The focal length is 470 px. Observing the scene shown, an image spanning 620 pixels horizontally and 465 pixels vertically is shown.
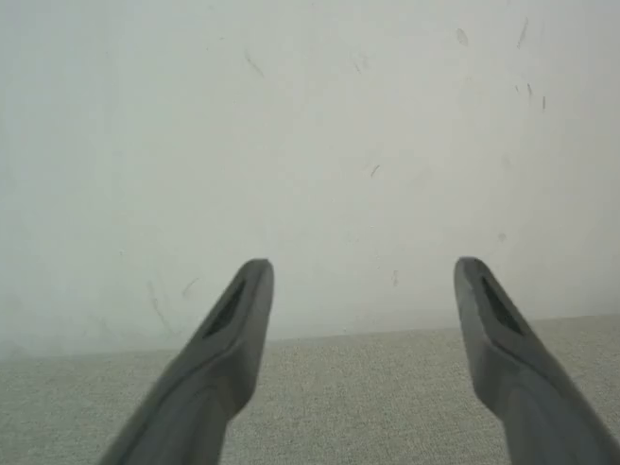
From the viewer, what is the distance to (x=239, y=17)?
0.419 metres

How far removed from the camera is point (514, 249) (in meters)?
0.521

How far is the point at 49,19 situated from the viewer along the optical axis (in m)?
0.419

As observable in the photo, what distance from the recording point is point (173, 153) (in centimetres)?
46.8

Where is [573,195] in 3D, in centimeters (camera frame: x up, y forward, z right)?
(4.1, 49.6, 29.9)

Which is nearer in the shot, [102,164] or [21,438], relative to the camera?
[21,438]

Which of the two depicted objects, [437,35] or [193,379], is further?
[437,35]

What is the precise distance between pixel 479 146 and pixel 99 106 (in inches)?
14.52

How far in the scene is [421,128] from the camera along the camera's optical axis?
462 millimetres

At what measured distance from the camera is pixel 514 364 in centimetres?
7.1

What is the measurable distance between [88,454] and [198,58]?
318 millimetres

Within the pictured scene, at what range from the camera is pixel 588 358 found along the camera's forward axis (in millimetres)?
351

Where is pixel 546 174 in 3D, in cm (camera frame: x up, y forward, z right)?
(6.3, 48.6, 26.1)

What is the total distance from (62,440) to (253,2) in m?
0.360

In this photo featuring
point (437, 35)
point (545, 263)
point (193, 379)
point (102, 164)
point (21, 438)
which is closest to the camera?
point (193, 379)

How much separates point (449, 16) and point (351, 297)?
1.035 feet

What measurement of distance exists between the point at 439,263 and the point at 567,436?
1.577 ft

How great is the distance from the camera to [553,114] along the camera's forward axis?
45.9cm

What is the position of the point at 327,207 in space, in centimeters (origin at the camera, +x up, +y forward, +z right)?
(2.6, 49.5, 1.8)

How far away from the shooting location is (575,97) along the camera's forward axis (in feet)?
1.481

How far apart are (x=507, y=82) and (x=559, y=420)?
1.489ft

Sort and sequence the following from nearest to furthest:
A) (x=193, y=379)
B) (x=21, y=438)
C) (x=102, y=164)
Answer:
(x=193, y=379) → (x=21, y=438) → (x=102, y=164)

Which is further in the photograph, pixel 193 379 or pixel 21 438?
pixel 21 438
